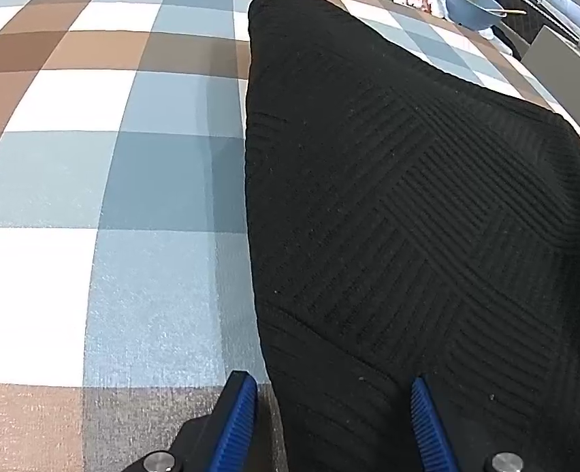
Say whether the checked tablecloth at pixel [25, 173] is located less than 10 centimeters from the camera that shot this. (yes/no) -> no
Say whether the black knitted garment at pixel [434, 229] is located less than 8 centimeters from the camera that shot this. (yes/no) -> no
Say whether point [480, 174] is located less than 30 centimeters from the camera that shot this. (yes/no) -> yes
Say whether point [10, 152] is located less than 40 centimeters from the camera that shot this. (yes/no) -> yes
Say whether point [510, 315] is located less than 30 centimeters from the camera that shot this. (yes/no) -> yes
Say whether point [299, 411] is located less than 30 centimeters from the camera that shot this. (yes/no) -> yes
